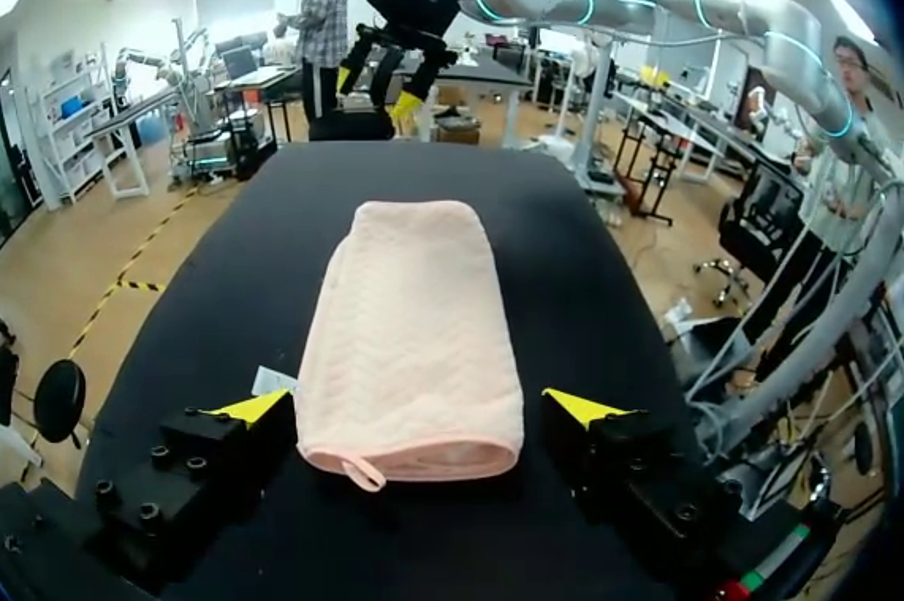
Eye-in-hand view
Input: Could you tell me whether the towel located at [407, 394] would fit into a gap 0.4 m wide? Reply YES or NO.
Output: YES
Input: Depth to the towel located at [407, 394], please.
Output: It's 26.4 cm away.
